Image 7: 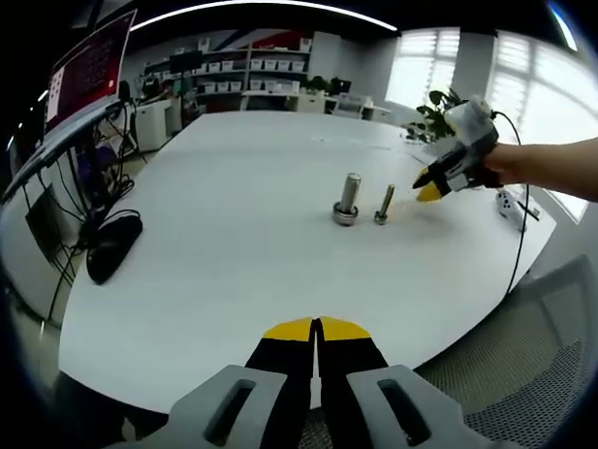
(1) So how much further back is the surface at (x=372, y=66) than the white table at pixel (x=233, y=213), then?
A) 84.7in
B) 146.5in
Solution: B)
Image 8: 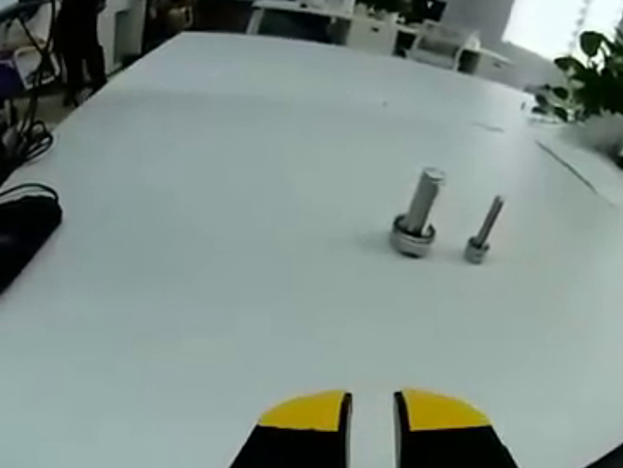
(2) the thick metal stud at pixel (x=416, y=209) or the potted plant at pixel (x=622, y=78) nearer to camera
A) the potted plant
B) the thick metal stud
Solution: B)
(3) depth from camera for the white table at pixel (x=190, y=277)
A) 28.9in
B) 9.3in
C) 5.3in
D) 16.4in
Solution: B)
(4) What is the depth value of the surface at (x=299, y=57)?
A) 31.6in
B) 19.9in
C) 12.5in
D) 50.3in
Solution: A)
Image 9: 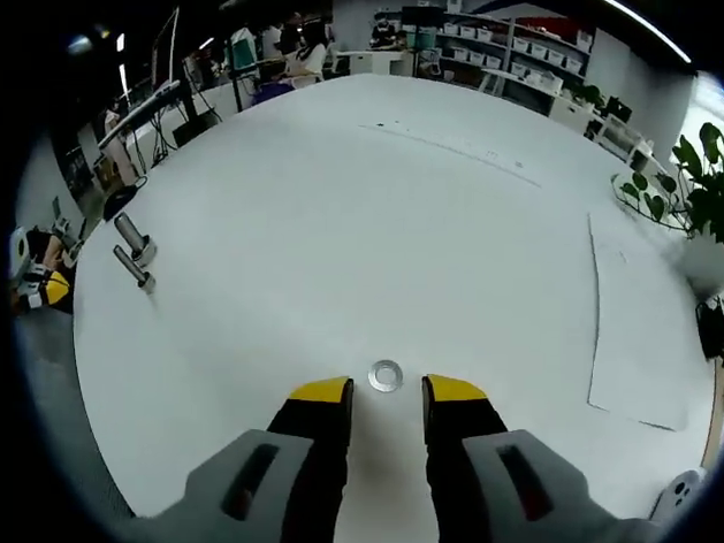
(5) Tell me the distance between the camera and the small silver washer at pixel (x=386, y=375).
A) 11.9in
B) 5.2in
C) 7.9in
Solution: B)
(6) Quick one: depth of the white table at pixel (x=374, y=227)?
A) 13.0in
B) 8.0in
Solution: B)
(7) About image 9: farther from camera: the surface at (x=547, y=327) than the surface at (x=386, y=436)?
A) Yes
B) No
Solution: A)
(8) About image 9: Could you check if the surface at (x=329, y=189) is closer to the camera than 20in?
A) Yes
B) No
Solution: A)
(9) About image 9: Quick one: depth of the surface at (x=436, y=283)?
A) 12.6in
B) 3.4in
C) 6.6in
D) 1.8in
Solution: C)
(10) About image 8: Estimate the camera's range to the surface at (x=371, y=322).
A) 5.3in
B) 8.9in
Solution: B)
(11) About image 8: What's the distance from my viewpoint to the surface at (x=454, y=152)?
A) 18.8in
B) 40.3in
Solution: A)
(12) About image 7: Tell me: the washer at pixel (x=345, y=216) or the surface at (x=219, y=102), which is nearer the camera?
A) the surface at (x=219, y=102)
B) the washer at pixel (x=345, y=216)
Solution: B)
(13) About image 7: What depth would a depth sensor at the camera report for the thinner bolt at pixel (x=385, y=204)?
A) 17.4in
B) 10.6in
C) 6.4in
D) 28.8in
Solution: B)
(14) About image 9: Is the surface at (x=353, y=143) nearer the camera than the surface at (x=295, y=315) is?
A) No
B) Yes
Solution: A)
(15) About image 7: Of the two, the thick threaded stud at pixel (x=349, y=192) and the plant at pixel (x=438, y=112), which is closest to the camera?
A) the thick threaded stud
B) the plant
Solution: A)
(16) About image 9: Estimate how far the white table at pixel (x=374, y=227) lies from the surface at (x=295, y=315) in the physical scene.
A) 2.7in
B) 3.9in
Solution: B)
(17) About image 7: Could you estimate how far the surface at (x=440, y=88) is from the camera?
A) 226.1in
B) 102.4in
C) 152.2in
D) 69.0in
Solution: B)
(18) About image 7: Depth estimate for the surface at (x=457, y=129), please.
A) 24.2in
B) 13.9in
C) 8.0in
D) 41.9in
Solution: C)
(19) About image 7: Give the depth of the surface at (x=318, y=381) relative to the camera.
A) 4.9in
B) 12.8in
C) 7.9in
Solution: A)
